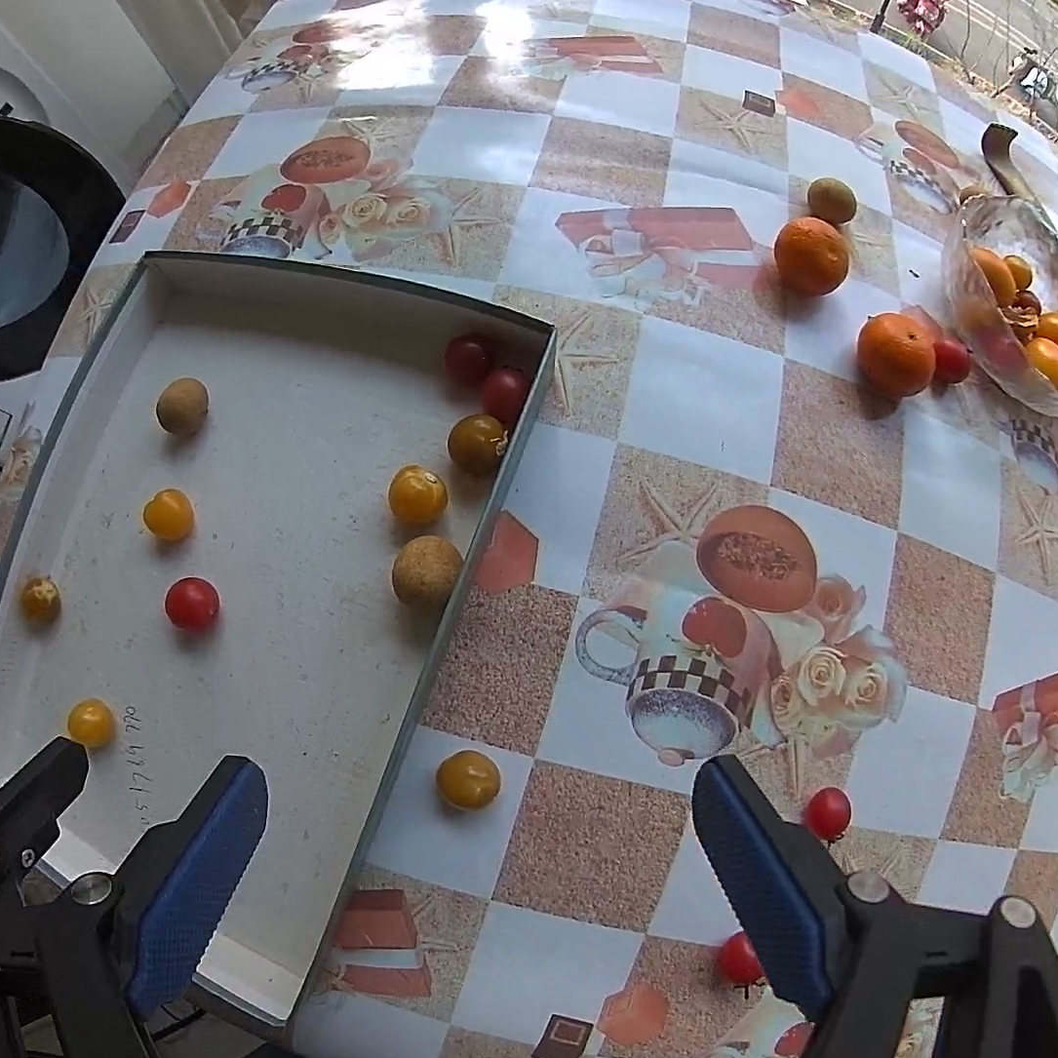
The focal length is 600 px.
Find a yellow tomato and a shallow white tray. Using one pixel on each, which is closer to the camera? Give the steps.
Yellow tomato: at (466, 780), depth ≈ 20.8 cm
Shallow white tray: at (103, 346), depth ≈ 23.0 cm
Depths: 20.8 < 23.0
Answer: yellow tomato
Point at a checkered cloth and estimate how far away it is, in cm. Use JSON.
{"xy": [688, 639], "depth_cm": 22.1}
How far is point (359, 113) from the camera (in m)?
0.260
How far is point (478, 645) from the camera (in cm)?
23.0
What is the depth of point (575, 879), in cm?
21.8
